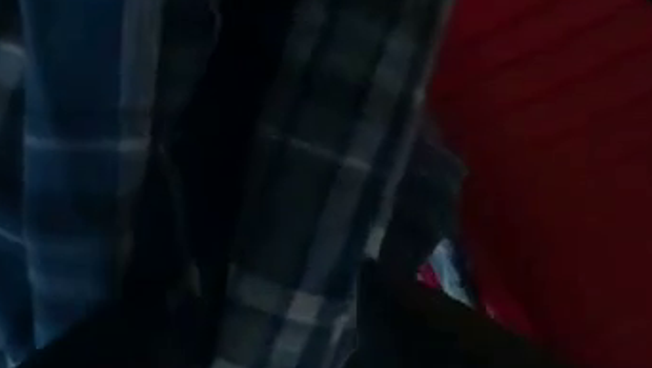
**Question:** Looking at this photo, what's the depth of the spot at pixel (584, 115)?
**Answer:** 44 centimeters.

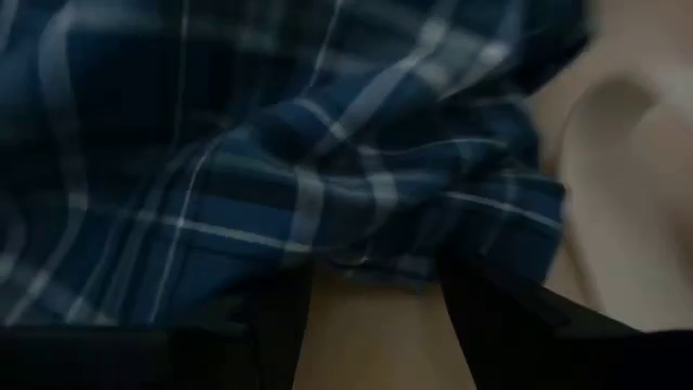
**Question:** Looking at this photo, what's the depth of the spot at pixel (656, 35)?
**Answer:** 17 centimeters.

